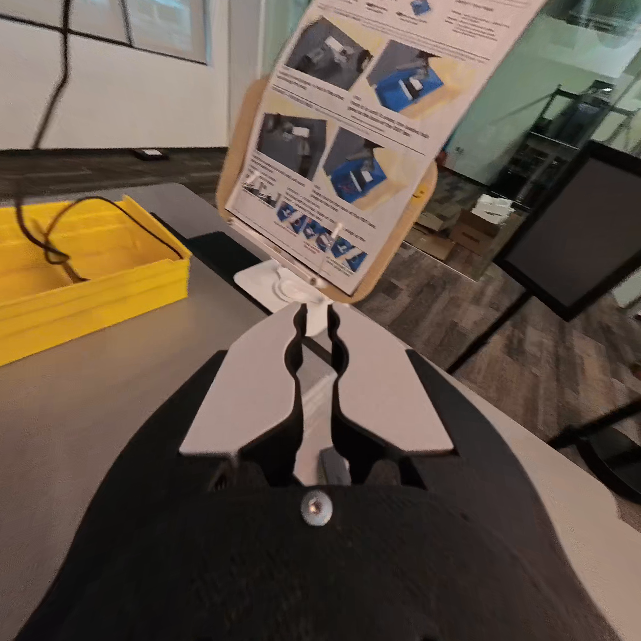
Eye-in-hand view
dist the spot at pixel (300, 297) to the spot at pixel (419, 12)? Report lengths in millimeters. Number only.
451
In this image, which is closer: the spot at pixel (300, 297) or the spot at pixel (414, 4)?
spot at pixel (414, 4)
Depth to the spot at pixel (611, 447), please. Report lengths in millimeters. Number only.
1392
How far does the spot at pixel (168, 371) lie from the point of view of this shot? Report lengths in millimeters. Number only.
401
